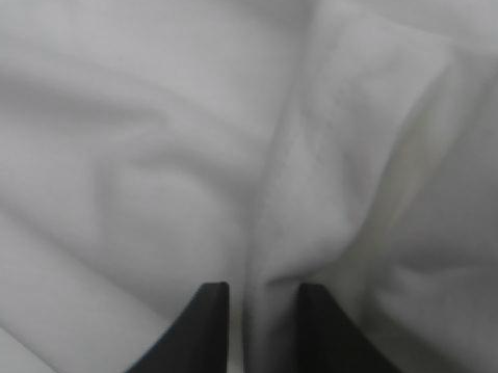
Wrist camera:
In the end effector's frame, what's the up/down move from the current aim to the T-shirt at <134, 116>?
4.0cm up
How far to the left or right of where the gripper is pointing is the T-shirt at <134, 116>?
3.6cm to the left
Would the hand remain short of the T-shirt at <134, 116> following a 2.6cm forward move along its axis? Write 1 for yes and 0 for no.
1
